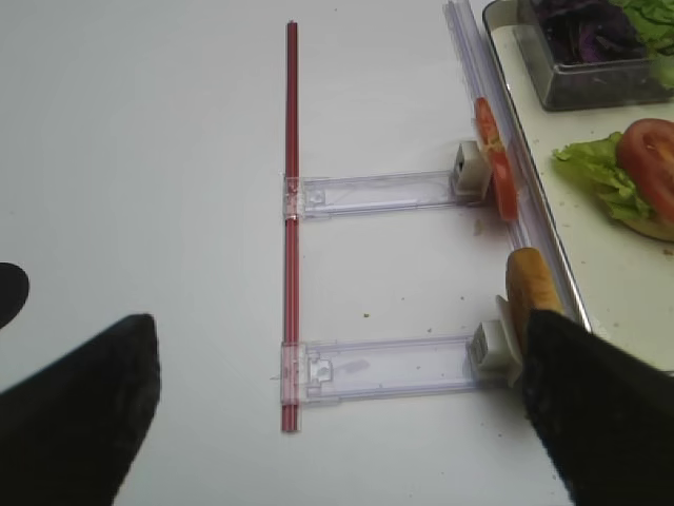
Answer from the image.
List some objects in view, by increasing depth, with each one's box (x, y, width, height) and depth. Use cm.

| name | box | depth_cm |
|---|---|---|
| brown bread roll | [506, 248, 57, 106] | 26.1 |
| red rod | [281, 21, 18, 411] | 31.8 |
| clear plastic rail | [281, 296, 241, 109] | 33.2 |
| tomato slice | [488, 151, 30, 70] | 33.8 |
| white tray | [483, 0, 191, 371] | 35.4 |
| tomato slice | [475, 97, 25, 50] | 35.9 |
| tomato slice | [616, 119, 58, 102] | 36.4 |
| green lettuce leaf | [553, 132, 99, 88] | 38.0 |
| clear plastic rail | [284, 140, 207, 79] | 38.5 |
| clear plastic container | [515, 0, 159, 111] | 42.3 |
| purple cabbage | [533, 0, 114, 64] | 45.6 |

